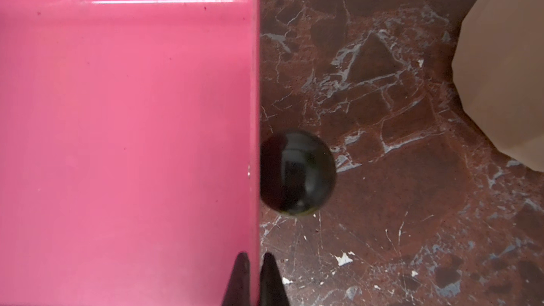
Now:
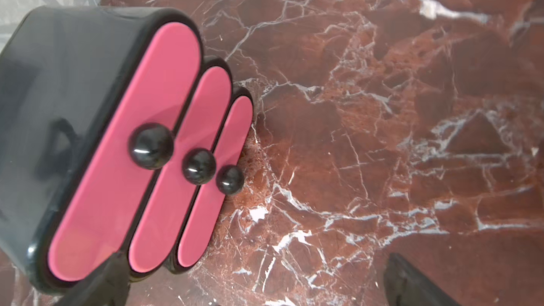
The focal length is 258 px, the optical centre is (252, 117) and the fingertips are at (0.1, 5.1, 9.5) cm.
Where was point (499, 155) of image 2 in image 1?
[393, 74]
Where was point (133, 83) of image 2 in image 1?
out of view
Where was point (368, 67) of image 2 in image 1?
[258, 2]
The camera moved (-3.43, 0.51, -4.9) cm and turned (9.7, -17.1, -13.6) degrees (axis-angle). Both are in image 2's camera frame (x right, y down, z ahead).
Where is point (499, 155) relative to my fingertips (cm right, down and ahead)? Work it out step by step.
Same point in image 1: (393, 74)
Lens distortion: small
Without the rotation = (393, 74) rotated by (-9.7, 17.1, 13.6) degrees = (518, 166)
Parallax in x = 518 − 499 = 19 px
Pixels from centre = 518 − 252 = 266 px
Depth = (focal length × move right − pixels from centre × move ahead) / parallax = (258 × (-3.43) − 266 × (-4.9)) / 19 = (-884.94 − (-1303.4)) / 19 = 418.46 / 19 = 22.0 cm
Right of the camera ≈ 21.2 cm
Down from the camera ≈ 3.0 cm
Offset = (right, down, depth) − fingertips = (21.2, 3.0, 22.0) − (0.1, 5.1, 9.5) = (21.1, -2.1, 12.5) cm
Would the fingertips close on that exact spot? no
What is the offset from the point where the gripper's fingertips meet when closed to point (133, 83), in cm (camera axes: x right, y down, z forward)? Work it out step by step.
Same point in image 1: out of view, so can't triangulate
Depth ≈ 17.3 cm
Right of the camera ≈ -8.0 cm
Down from the camera ≈ -2.1 cm
Offset = (right, down, depth) − fingertips = (-8.0, -2.1, 17.3) − (0.1, 5.1, 9.5) = (-8.1, -7.2, 7.8) cm
Would the fingertips close on that exact spot? no
